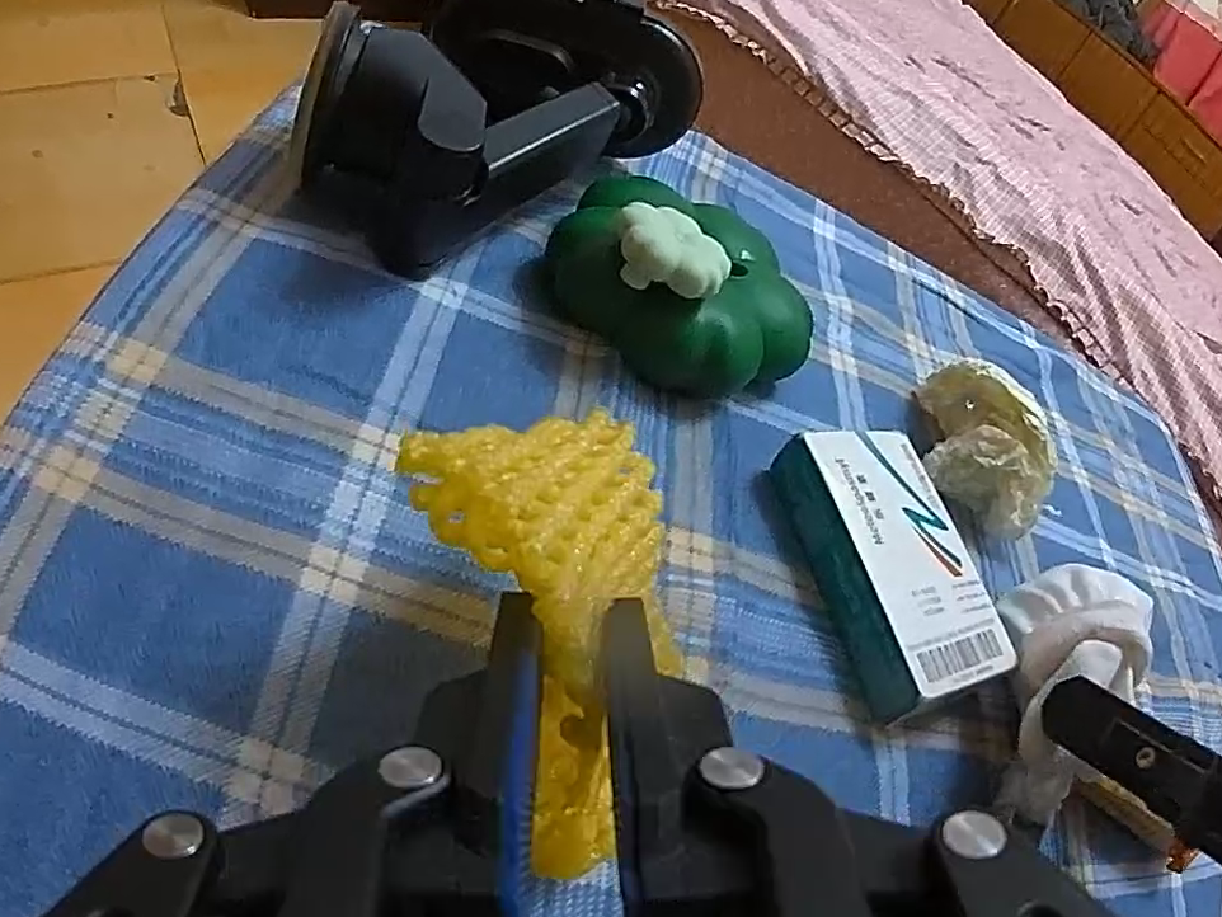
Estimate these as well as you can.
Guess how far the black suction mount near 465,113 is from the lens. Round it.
22 centimetres
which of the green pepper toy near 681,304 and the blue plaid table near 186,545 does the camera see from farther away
the green pepper toy
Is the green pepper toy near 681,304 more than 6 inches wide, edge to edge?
no
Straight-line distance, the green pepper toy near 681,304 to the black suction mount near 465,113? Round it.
9 centimetres
